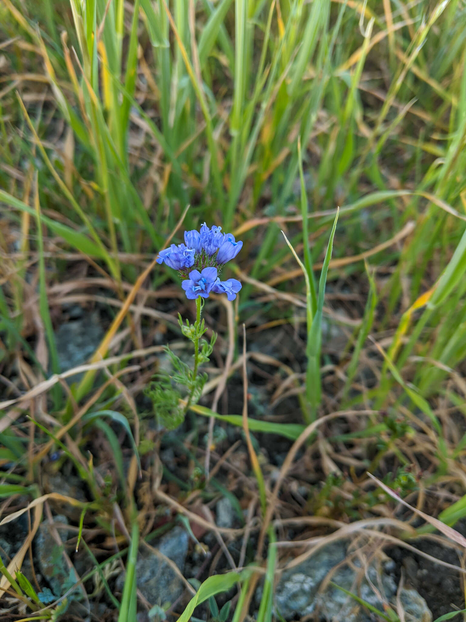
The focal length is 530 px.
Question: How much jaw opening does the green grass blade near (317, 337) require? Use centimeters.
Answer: Close to 0.5 centimeters.

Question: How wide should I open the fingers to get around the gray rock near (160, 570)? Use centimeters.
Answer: Looks like 2.1 centimeters.

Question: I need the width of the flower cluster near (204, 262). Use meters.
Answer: 0.026 meters or so.

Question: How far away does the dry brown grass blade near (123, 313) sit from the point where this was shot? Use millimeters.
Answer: 229 millimeters or so.

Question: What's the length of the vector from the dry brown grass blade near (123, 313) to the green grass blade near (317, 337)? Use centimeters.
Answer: It's about 8.4 centimeters.

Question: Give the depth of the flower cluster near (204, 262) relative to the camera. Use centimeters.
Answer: Roughly 17.3 centimeters from the viewpoint.

